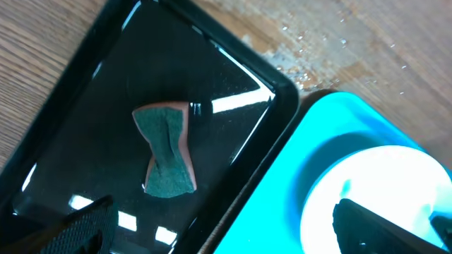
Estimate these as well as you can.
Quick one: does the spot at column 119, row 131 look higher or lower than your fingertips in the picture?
In the picture, the spot at column 119, row 131 appears higher than the fingertips.

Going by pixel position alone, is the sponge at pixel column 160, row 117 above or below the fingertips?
The sponge at pixel column 160, row 117 appears above the fingertips in the camera image.

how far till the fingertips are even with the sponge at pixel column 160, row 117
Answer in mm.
The remaining forward travel before the fingers are even with the sponge at pixel column 160, row 117 is 121 millimeters.

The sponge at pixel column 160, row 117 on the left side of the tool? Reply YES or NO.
YES.

